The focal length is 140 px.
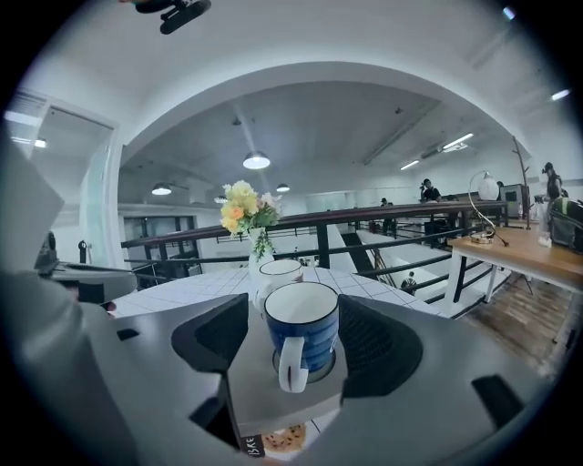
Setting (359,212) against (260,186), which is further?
(260,186)

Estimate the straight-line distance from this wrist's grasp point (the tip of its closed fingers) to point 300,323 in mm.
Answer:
36

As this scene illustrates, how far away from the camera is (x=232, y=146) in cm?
297.8

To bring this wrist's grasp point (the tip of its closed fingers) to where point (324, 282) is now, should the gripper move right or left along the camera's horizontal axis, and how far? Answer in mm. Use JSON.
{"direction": "right", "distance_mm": 113}

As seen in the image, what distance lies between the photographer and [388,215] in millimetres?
719

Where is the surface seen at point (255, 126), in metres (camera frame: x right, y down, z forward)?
(-0.806, -2.266, 2.543)

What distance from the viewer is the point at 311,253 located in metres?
0.810

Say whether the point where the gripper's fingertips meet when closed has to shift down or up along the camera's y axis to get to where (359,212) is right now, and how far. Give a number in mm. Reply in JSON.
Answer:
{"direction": "up", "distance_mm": 156}

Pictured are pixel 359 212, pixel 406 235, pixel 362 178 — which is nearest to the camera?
pixel 359 212

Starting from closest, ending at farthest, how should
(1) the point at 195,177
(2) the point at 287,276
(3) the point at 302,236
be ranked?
(2) the point at 287,276, (1) the point at 195,177, (3) the point at 302,236

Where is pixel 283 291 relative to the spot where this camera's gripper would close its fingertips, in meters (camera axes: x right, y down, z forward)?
(-0.003, 0.017, 0.043)

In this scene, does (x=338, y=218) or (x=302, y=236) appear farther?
(x=302, y=236)

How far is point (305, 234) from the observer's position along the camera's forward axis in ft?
19.317

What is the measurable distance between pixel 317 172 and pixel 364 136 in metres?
1.928

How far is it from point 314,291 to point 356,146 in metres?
4.841

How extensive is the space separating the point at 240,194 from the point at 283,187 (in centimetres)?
476.0

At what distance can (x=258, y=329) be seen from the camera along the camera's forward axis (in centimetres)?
19.7

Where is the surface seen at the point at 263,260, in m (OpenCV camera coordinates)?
(-0.096, 0.102, 0.451)

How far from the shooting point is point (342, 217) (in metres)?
0.745

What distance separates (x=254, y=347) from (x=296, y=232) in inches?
224.07

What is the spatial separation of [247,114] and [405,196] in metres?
5.978

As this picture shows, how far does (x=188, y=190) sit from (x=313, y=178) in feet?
13.972

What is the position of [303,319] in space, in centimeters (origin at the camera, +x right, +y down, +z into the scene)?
(1.0, 7.9, 10.9)

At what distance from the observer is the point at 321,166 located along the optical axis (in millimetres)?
4496

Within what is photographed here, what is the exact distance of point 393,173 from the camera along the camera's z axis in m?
4.339

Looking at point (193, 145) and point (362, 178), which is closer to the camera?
point (193, 145)

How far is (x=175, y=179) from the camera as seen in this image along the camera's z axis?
11.289 feet
